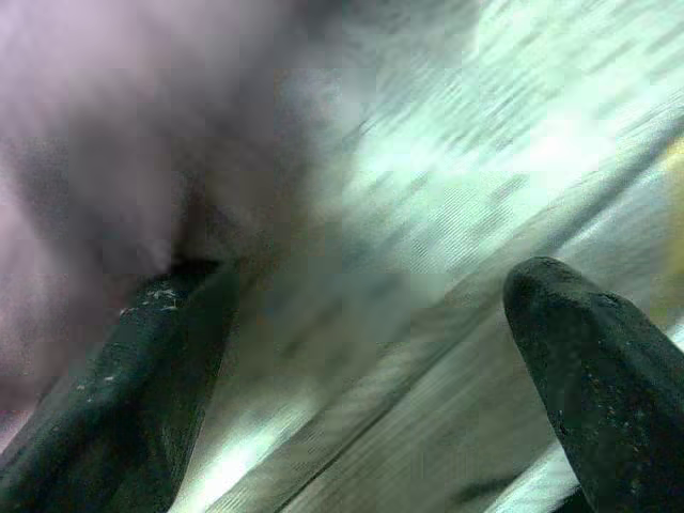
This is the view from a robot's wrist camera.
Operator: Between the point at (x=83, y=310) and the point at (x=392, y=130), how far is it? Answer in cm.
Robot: 8.1 cm
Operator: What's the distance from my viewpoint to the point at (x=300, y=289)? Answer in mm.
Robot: 105 mm
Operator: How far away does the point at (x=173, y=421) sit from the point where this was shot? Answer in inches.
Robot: 2.6 in
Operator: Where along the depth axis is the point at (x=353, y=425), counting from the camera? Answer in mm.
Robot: 105 mm
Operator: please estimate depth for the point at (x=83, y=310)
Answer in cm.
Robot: 7.4 cm
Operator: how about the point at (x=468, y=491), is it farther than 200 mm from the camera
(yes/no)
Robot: no
